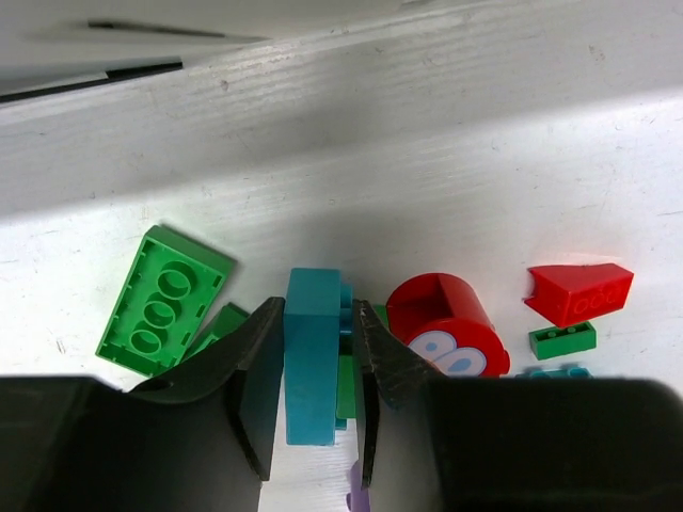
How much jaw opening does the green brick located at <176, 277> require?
The physical width of the green brick located at <176, 277> comes out to 1.2 in.
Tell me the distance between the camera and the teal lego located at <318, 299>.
The teal lego located at <318, 299> appears at a camera distance of 5.6 in.
